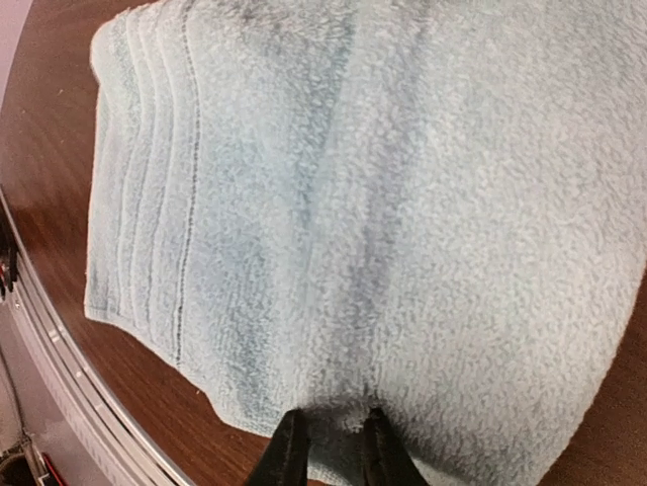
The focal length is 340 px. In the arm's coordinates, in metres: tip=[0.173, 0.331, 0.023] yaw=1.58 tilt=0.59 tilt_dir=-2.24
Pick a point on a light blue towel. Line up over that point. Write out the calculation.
Light blue towel: pixel (362, 203)
Spot straight below the gripper: (335, 423)
Offset right in the picture ≈ 0.010 m
Offset up in the picture ≈ 0.064 m
Picture right, in the arm's axes = (cos(yaw), sin(yaw)) = (cos(1.58), sin(1.58)) = (-0.009, 1.000)
Picture up, in the arm's axes = (-sin(yaw), cos(yaw)) = (-1.000, -0.009)
Move = offset right · picture right + offset up · picture up = 0.010 · (-0.009, 1.000) + 0.064 · (-1.000, -0.009) = (-0.064, 0.009) m
Target = tip + move = (0.173, 0.331) + (-0.064, 0.009) = (0.109, 0.340) m
Length of the move = √((-0.064)² + 0.009²) = 0.065 m
Lined up before moving (within 0.02 m)? 0.065 ≥ 0.02, so no
